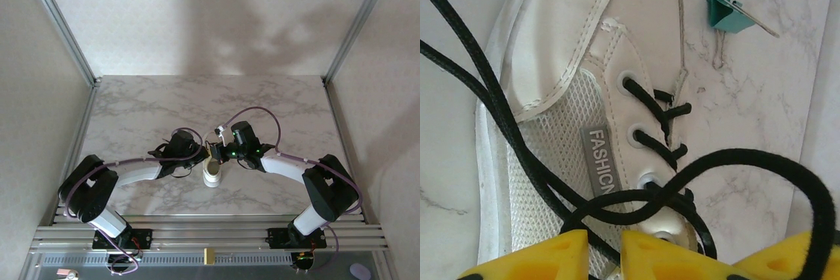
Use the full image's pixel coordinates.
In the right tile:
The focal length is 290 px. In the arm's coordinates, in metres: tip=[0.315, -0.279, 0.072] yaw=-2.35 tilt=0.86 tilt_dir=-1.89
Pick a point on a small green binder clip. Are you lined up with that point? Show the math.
Small green binder clip: pixel (728, 10)
Where the gripper would land if lowered vertically: (604, 244)
Gap right in the image: about 0.181 m
Gap up in the image: about 0.120 m
Image right, in the arm's axes = (cos(yaw), sin(yaw)) = (cos(-2.35), sin(-2.35)) = (-0.703, -0.711)
Image up, in the arm's axes = (-sin(yaw), cos(yaw)) = (0.711, -0.703)
Move = gap right * image right + gap up * image up = 0.181 * (-0.703, -0.711) + 0.120 * (0.711, -0.703) = (-0.042, -0.213) m
Target = tip + move = (0.315, -0.279) + (-0.042, -0.213) = (0.273, -0.492) m
Distance to move = sqrt((-0.042)^2 + (-0.213)^2) = 0.217 m
Lined up (within 0.02 m)? 0.217 >= 0.02, so no
